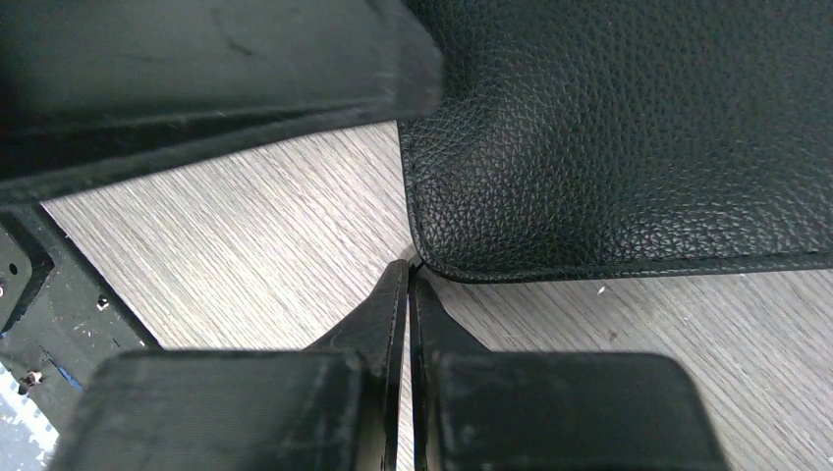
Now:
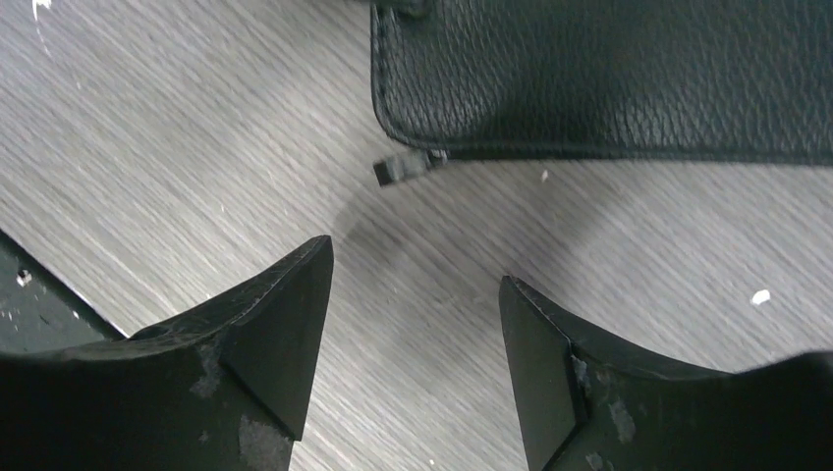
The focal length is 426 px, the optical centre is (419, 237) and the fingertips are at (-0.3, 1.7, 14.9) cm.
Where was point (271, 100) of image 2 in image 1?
[330, 180]
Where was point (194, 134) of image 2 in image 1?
[257, 201]
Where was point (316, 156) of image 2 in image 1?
[369, 238]
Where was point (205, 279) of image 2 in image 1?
[255, 333]
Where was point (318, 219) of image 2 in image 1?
[365, 296]
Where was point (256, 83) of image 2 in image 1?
[317, 162]
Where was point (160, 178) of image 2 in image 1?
[223, 235]
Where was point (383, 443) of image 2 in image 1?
out of view
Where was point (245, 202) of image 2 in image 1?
[297, 270]
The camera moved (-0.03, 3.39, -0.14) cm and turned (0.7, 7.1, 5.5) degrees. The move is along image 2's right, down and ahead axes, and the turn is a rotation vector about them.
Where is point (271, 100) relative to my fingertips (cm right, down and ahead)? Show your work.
In image 1: (330, 180)
Lens distortion: small
Without the rotation = (330, 180) rotated by (-0.7, -7.1, -5.5) degrees = (268, 195)
Disparity in y = 195 - 100 = 95 px
Pixels from centre = 195 - 237 = -42 px
Depth = (focal length · move down - pixels from centre · move ahead) / disparity = (426 · 3.39 - (-42) · (-0.14)) / 95 = (1444.14 - 5.88) / 95 = 1438.26 / 95 = 15.1 cm
Right of the camera = (x - centre x) · depth / focal length = (271 - 419) · 15.1 / 426 = -5.2 cm
Down from the camera = (y - centre y) · depth / focal length = (100 - 237) · 15.1 / 426 = -4.9 cm
Offset = (right, down, depth) - fingertips = (-5.2, -4.9, 15.1) - (-0.3, 1.7, 14.9) = (-4.9, -6.6, 0.2) cm
Between the fingers? no
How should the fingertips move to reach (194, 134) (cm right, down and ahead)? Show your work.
In image 1: (257, 201)
Lens distortion: small
Without the rotation = (257, 201) rotated by (-0.7, -7.1, -5.5) degrees = (191, 224)
Disparity in y = 224 - 134 = 90 px
Pixels from centre = 224 - 237 = -13 px
Depth = (focal length · move down - pixels from centre · move ahead) / disparity = (426 · 3.39 - (-13) · (-0.14)) / 90 = (1444.14 - 1.82) / 90 = 1442.32 / 90 = 16.0 cm
Right of the camera = (x - centre x) · depth / focal length = (194 - 419) · 16.0 / 426 = -8.5 cm
Down from the camera = (y - centre y) · depth / focal length = (134 - 237) · 16.0 / 426 = -3.9 cm
Offset = (right, down, depth) - fingertips = (-8.5, -3.9, 16.0) - (-0.3, 1.7, 14.9) = (-8.2, -5.6, 1.1) cm
Between the fingers? no
